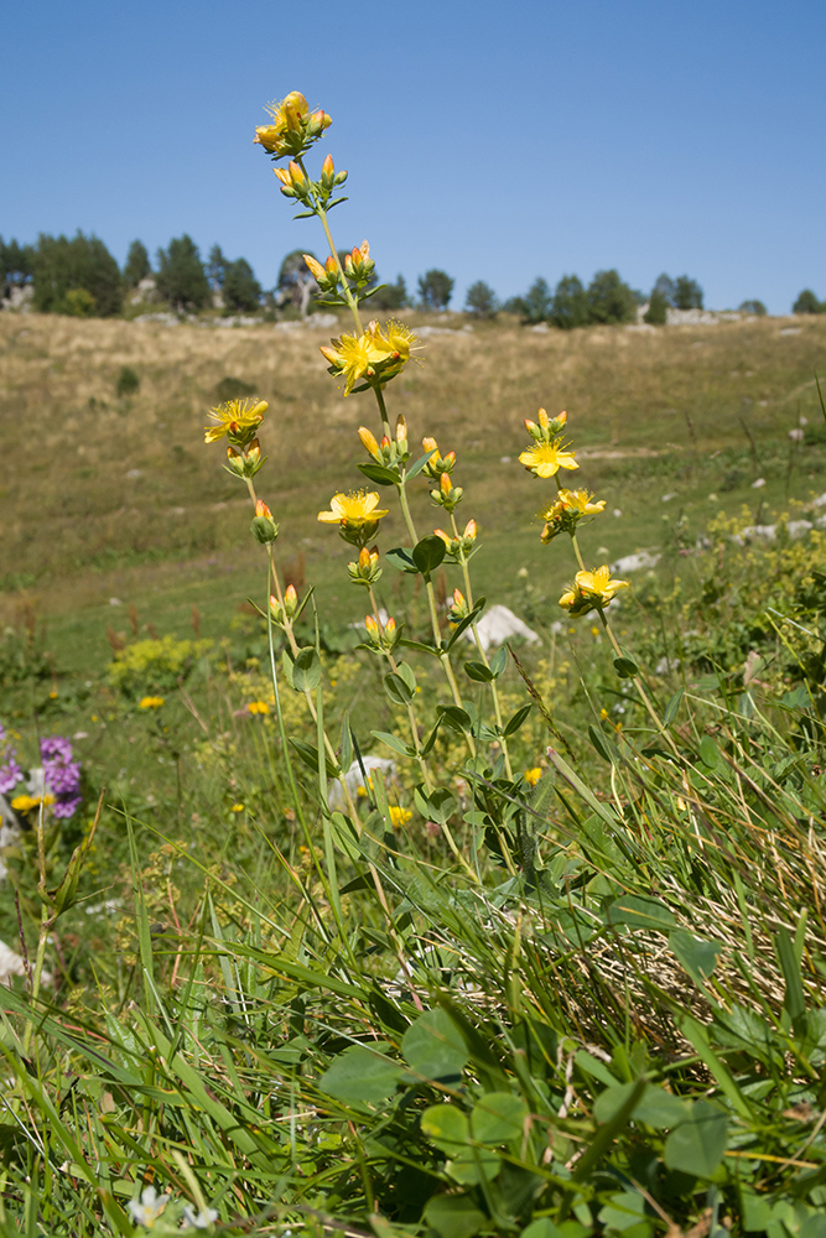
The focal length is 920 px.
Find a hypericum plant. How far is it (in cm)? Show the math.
Location: (422, 550)
Edges: (286, 98), (509, 865)
Span in the image = √((509 - 286)² + (865 - 98)²) = 799 px
Physical span ≈ 26.4 cm
Depth = focal length × physical span / span in the image = 920 × 26.4 / 799 = 30.4 cm
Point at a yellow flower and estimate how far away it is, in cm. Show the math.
Location: (370, 353)
Edges: (330, 367), (415, 338)
Span in the image = √((415 - 330)² + (367 - 338)²) = 90 px
Physical span ≈ 2.9 cm
Depth = focal length × physical span / span in the image = 920 × 2.9 / 90 = 29.6 cm
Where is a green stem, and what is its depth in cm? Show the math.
Location: (483, 653)
Edges: (451, 511), (510, 776)
Span in the image = √((510 - 451)² + (776 - 511)²) = 271 px
Physical span ≈ 9.1 cm
Depth = focal length × physical span / span in the image = 920 × 9.1 / 271 = 30.9 cm
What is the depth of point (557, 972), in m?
0.24
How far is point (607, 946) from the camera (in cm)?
24.3
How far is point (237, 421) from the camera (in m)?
0.30
